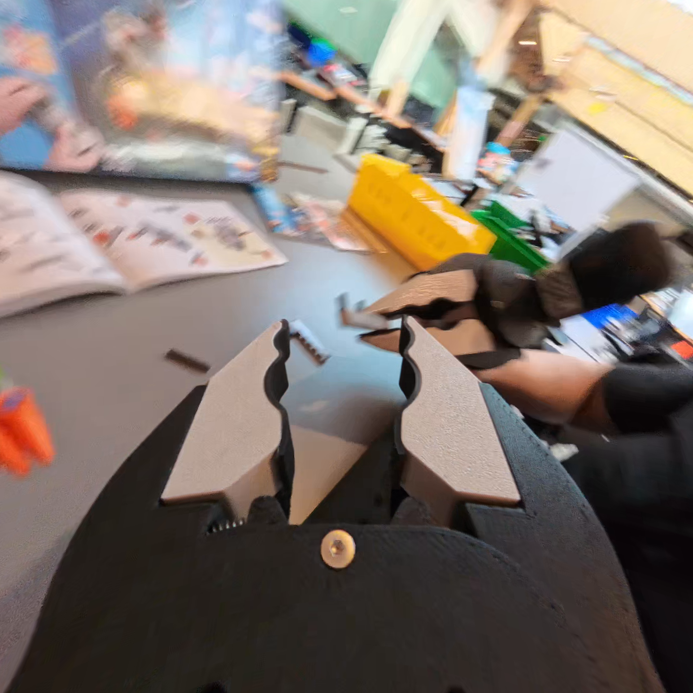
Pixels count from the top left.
the spot at [417, 220] vs the spot at [446, 364] farther	the spot at [417, 220]
the spot at [342, 454] depth	23.8 centimeters
distance from the spot at [417, 220] to the spot at [555, 52]	735.5 centimeters
the spot at [555, 52] camera distance	497.2 centimeters
est. distance the spot at [342, 454] to the spot at [446, 364]	16.6 centimeters
shallower of the spot at [160, 338] and the spot at [655, 32]	the spot at [160, 338]
